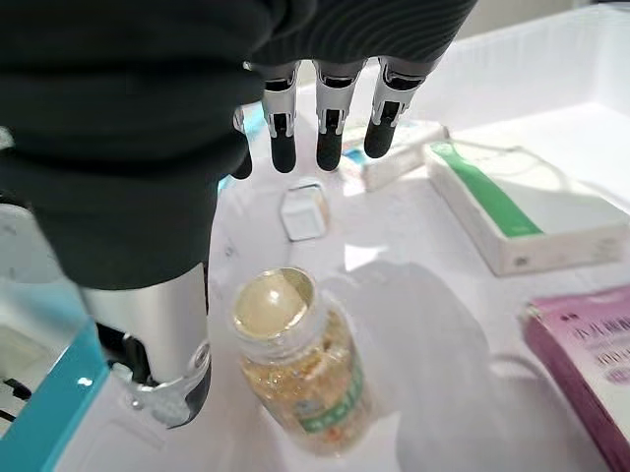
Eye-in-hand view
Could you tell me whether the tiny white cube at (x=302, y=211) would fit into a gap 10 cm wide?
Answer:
yes
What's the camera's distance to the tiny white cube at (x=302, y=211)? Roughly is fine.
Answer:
approximately 33 cm
